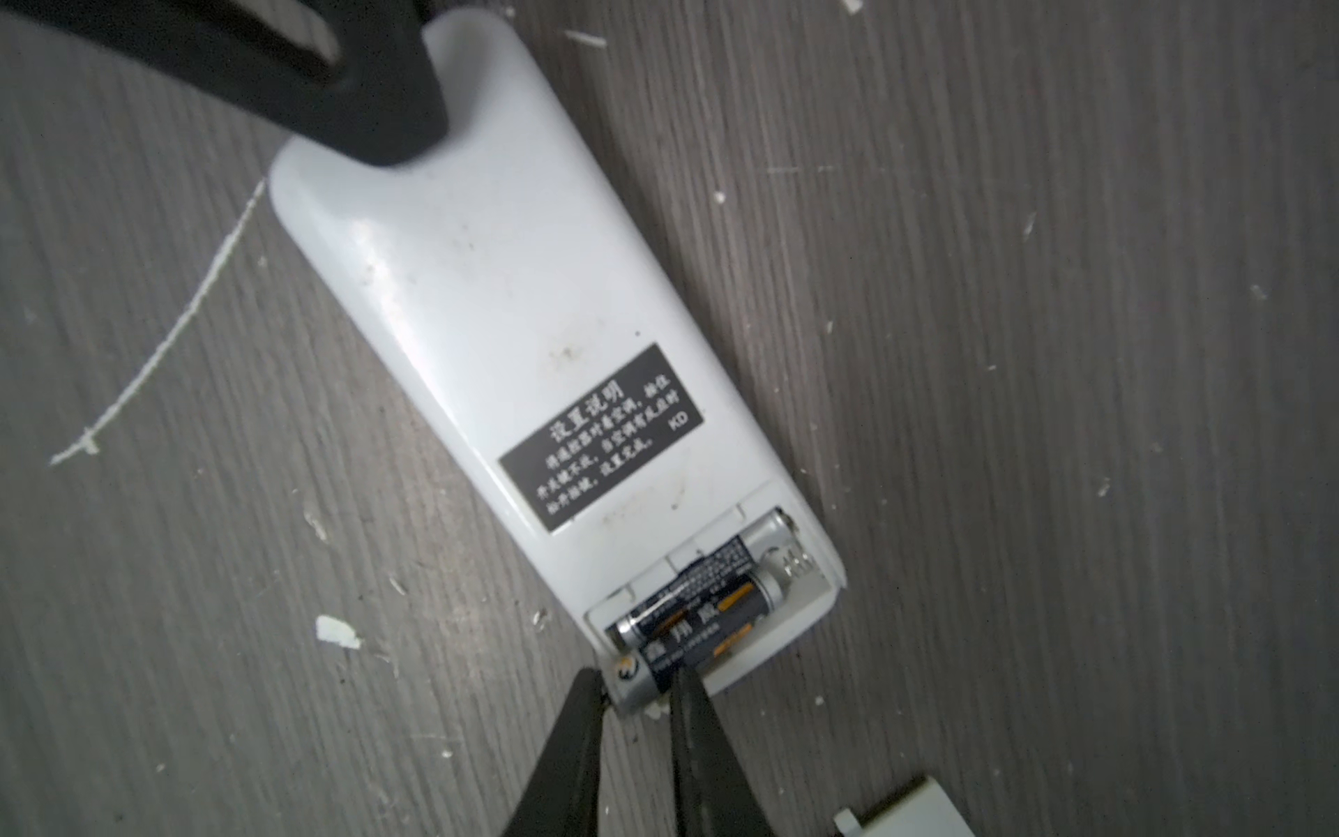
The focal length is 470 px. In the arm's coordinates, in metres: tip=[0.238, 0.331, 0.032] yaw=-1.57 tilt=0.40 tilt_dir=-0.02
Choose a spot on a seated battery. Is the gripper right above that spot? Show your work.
Seated battery: pixel (704, 612)
Where the gripper would land: (636, 687)
Error right in the picture ≈ 0.014 m
Error up in the picture ≈ 0.014 m
Picture right, in the arm's axes = (cos(yaw), sin(yaw)) = (cos(-1.57), sin(-1.57)) = (0.001, -1.000)
Picture up, in the arm's axes = (-sin(yaw), cos(yaw)) = (1.000, 0.001)
Move = error right · picture right + error up · picture up = 0.014 · (0.001, -1.000) + 0.014 · (1.000, 0.001) = (0.014, -0.014) m
New position = tip + move = (0.238, 0.331) + (0.014, -0.014) = (0.252, 0.317) m
Distance to move = √(0.014² + (-0.014)²) = 0.01980 m
Lined up (within 0.02 m)? 0.01980 < 0.02, so yes
